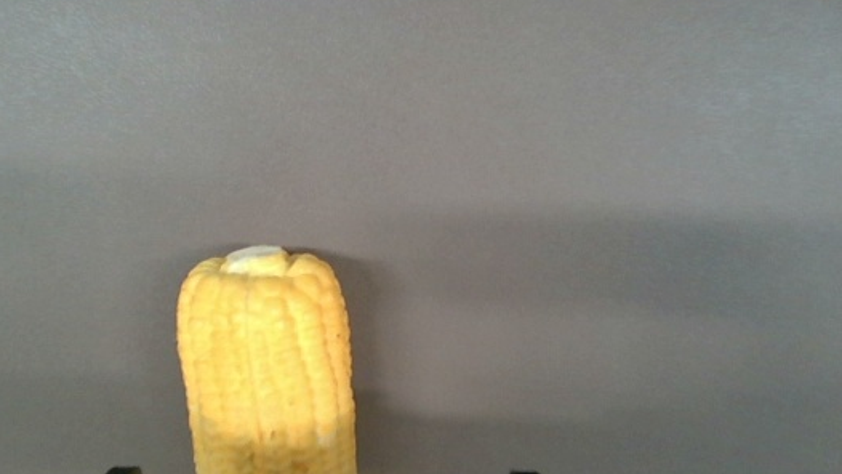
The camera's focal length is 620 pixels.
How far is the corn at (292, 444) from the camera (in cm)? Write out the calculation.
Physical size ≈ 4.8 cm
Edge pixels: (194, 452), (355, 440)
Size in the image = √((355 − 194)² + (452 − 440)²) = 161 px
Distance from the camera = focal length × physical size ÷ size in the image = 620 × 4.8 ÷ 161 = 18.5 cm
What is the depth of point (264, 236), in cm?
20.8
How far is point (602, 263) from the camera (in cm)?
20.5
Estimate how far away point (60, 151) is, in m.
0.204
